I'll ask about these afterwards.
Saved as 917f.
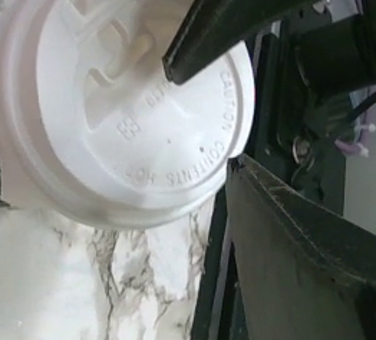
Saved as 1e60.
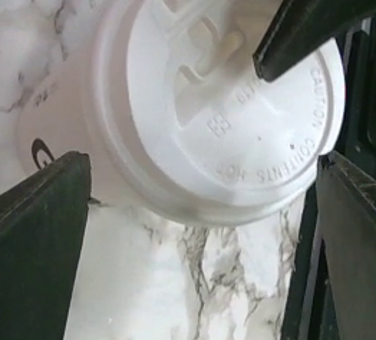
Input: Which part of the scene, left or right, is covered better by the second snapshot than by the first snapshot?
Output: Left
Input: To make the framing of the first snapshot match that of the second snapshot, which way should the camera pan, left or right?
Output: Left
